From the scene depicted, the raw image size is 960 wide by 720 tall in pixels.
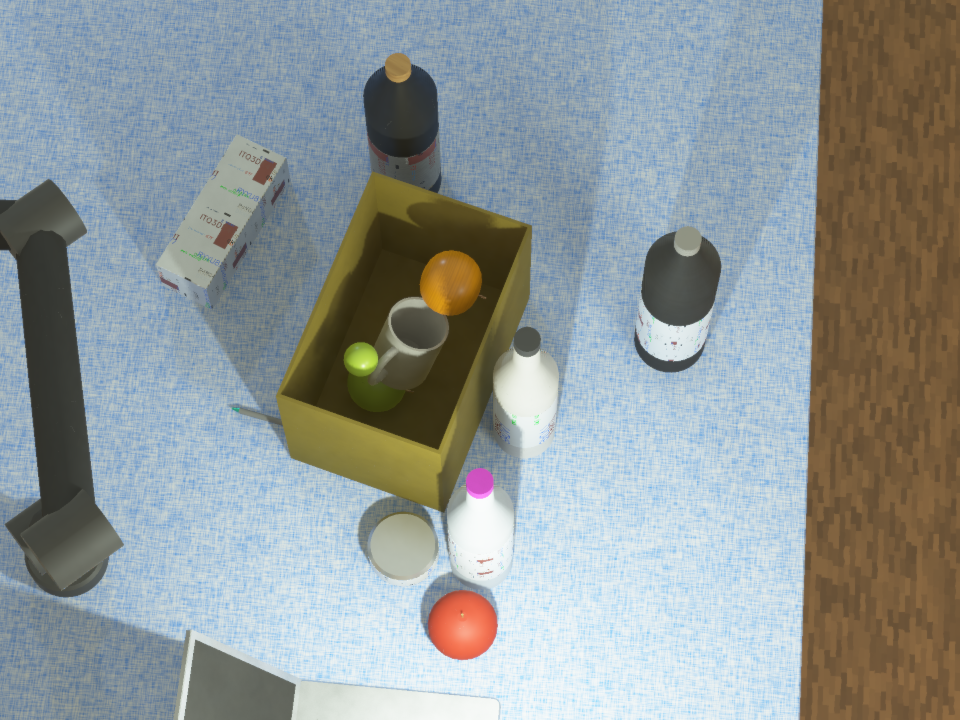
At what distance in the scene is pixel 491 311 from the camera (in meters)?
3.041

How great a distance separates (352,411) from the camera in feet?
9.825

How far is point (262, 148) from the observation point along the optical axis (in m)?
3.050

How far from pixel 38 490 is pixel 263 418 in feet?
0.936

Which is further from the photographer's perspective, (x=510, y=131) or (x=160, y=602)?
(x=510, y=131)

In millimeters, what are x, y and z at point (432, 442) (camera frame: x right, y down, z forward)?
(-58, 101, 2980)

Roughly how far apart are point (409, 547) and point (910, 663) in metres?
1.234

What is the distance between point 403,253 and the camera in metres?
3.059

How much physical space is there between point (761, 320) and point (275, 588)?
0.686 m

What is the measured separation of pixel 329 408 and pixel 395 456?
20.9cm

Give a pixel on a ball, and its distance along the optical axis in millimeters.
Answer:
[360,359], 2817 millimeters

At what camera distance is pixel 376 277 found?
10.033ft

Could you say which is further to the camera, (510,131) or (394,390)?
(510,131)

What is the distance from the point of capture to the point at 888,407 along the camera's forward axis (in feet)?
13.090

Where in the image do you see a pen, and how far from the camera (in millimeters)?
[258, 415], 2989 millimeters

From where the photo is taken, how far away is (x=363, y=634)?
9.507ft

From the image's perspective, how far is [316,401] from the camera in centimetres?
299.1

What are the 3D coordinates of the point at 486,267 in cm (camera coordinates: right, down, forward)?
(0.8, -11.4, 300.1)

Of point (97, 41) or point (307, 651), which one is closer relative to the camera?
point (307, 651)
